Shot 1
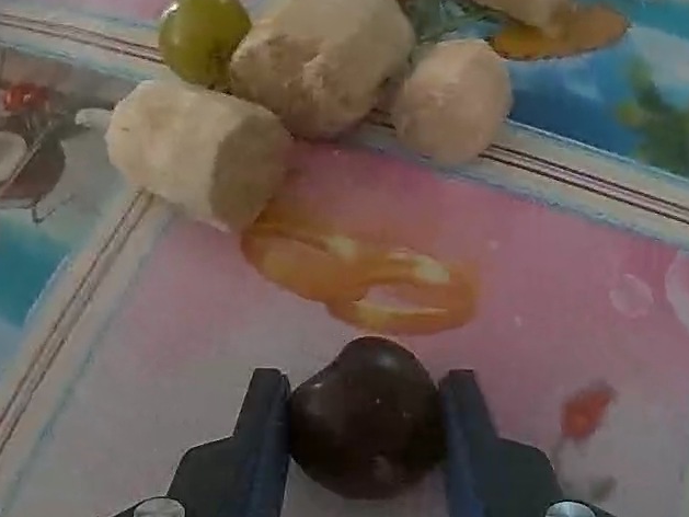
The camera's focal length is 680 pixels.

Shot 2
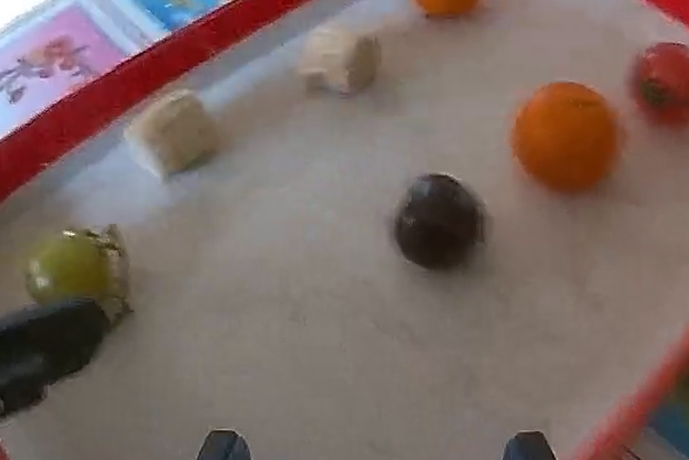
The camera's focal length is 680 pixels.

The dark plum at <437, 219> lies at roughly 19.1 centimeters from the camera.
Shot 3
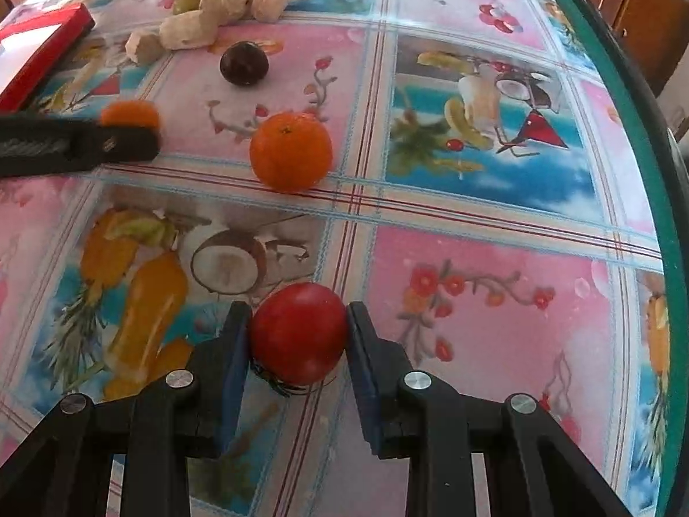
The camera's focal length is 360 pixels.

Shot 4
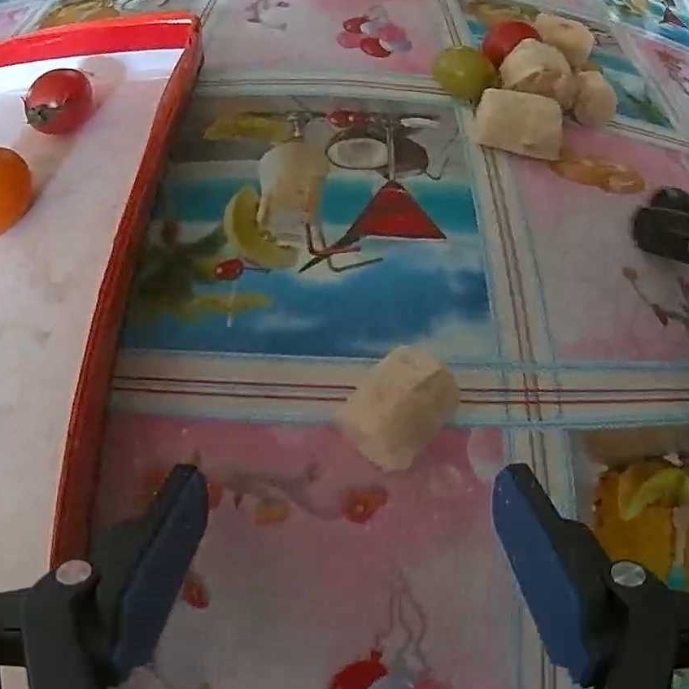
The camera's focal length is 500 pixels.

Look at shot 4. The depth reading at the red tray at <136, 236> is 14.3 centimeters.
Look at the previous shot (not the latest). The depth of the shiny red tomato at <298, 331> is 10.4 centimeters.
